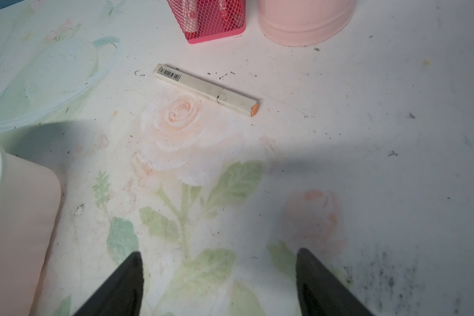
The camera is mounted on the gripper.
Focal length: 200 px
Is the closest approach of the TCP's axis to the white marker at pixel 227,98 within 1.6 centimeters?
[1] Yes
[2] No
2
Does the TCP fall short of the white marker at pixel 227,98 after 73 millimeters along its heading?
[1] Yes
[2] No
1
